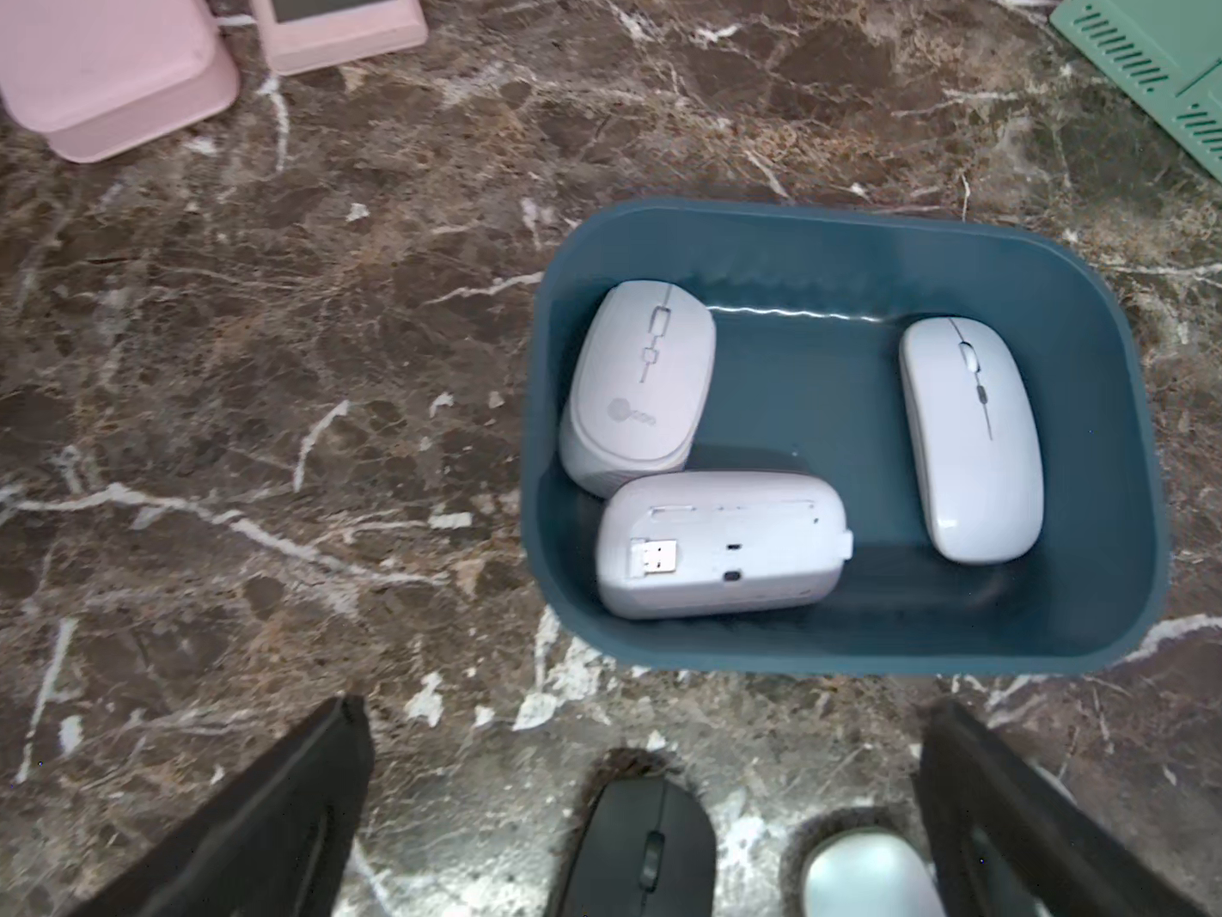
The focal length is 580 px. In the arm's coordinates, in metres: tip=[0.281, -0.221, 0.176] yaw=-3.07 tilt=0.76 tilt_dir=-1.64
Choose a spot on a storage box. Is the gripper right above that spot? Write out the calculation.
Storage box: at (815, 286)
Where the gripper would land: (600, 653)
Error right in the image: about 0.106 m
Error up in the image: about 0.150 m
Image right, in the arm's axes = (cos(yaw), sin(yaw)) = (cos(-3.07), sin(-3.07)) = (-0.997, -0.072)
Image up, in the arm's axes = (-sin(yaw), cos(yaw)) = (0.072, -0.997)
Move = error right * image right + error up * image up = 0.106 * (-0.997, -0.072) + 0.150 * (0.072, -0.997) = (-0.095, -0.157) m
Goal = tip + move = (0.281, -0.221) + (-0.095, -0.157) = (0.186, -0.378) m
Distance to move = sqrt((-0.095)^2 + (-0.157)^2) = 0.184 m
Lined up (within 0.02 m)? 0.184 >= 0.02, so no
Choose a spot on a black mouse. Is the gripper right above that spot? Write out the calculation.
Black mouse: at (643, 866)
Where the gripper would land: (600, 653)
Error right in the image: about 0.021 m
Error up in the image: about -0.076 m
Image right, in the arm's axes = (cos(yaw), sin(yaw)) = (cos(-3.07), sin(-3.07)) = (-0.997, -0.072)
Image up, in the arm's axes = (-sin(yaw), cos(yaw)) = (0.072, -0.997)
Move = error right * image right + error up * image up = 0.021 * (-0.997, -0.072) + (-0.076) * (0.072, -0.997) = (-0.026, 0.074) m
Goal = tip + move = (0.281, -0.221) + (-0.026, 0.074) = (0.255, -0.147) m
Distance to move = sqrt((-0.026)^2 + 0.074^2) = 0.078 m
Lined up (within 0.02 m)? 0.078 >= 0.02, so no
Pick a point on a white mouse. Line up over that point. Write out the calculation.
White mouse: at (963, 387)
Where the gripper would land: (600, 653)
Error right in the image: about 0.172 m
Error up in the image: about 0.101 m
Image right, in the arm's axes = (cos(yaw), sin(yaw)) = (cos(-3.07), sin(-3.07)) = (-0.997, -0.072)
Image up, in the arm's axes = (-sin(yaw), cos(yaw)) = (0.072, -0.997)
Move = error right * image right + error up * image up = 0.172 * (-0.997, -0.072) + 0.101 * (0.072, -0.997) = (-0.164, -0.113) m
Goal = tip + move = (0.281, -0.221) + (-0.164, -0.113) = (0.117, -0.334) m
Distance to move = sqrt((-0.164)^2 + (-0.113)^2) = 0.199 m
Lined up already (within 0.02 m)? 0.199 >= 0.02, so no
